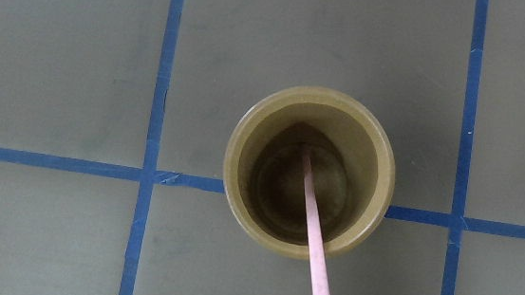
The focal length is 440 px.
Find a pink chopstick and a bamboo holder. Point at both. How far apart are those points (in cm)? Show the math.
Pink chopstick: pixel (318, 274), depth ≈ 18.4 cm
Bamboo holder: pixel (385, 183), depth ≈ 21.0 cm
Offset across the image ≈ 5.0 cm
Depth offset = 21.0 - 18.4 = 2.6 cm
Total distance = √(offset across the image² + depth offset²) = √(5.0² + 2.6²) = 5.6 cm
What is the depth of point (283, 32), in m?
0.341
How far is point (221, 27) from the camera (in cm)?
34.0
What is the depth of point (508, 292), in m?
0.334
